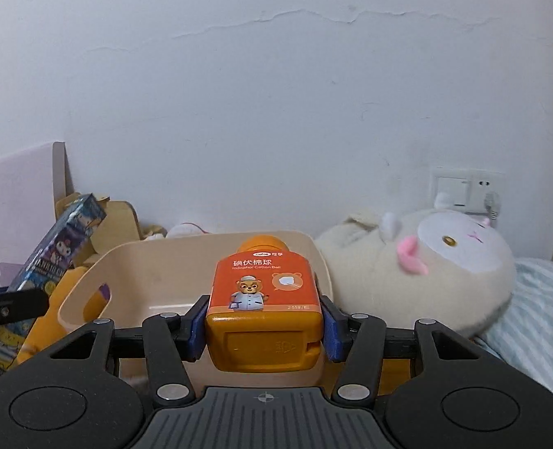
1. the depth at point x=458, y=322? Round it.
Approx. 0.27 m.
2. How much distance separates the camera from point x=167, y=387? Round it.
Approx. 0.06 m.
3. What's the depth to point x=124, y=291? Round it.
Approx. 0.41 m.
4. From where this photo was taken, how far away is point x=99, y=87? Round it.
Approx. 0.52 m.
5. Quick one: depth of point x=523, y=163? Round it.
Approx. 0.47 m.
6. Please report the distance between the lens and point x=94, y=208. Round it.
Approx. 0.21 m.
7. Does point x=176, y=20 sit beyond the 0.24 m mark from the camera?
Yes.
